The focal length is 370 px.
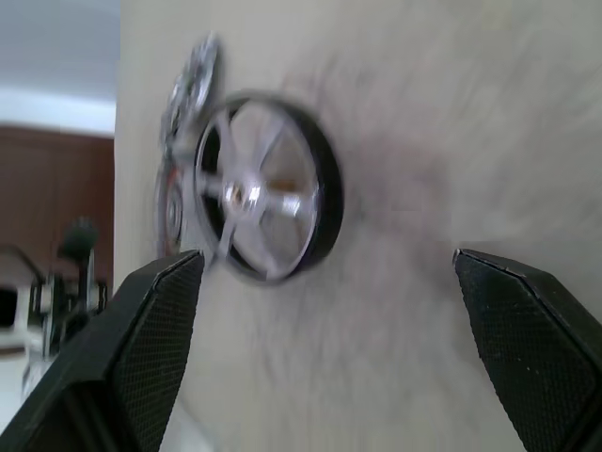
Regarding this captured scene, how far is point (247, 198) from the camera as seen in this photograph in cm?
14.3

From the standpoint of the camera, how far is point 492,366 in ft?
0.27

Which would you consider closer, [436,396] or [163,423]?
[163,423]

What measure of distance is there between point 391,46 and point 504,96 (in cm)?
4.4

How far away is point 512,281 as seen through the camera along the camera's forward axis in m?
0.07

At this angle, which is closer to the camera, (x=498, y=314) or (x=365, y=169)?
(x=498, y=314)

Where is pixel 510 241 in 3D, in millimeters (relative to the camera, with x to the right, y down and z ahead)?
(52, 3, 90)

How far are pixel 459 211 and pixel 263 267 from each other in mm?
81

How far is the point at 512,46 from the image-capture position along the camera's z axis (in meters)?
0.09

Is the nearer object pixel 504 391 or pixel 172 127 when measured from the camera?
pixel 504 391

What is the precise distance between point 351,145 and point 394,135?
0.02 m

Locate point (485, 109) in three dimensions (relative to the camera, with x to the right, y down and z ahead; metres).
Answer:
(0.047, -0.029, 0.092)

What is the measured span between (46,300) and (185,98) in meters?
0.22

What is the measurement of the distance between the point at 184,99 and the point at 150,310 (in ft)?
0.76

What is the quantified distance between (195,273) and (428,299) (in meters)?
0.07

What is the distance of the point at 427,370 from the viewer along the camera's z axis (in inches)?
4.26

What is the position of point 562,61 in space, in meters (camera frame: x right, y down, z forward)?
(0.056, -0.035, 0.078)

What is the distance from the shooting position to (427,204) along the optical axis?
4.24 inches

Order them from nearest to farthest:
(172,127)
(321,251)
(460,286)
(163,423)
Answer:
(163,423) → (460,286) → (321,251) → (172,127)

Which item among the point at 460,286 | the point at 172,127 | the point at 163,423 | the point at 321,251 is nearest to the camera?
the point at 163,423

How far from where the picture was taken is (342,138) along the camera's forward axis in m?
0.14

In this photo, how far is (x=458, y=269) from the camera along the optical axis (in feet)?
0.32

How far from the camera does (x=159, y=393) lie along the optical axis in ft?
0.23
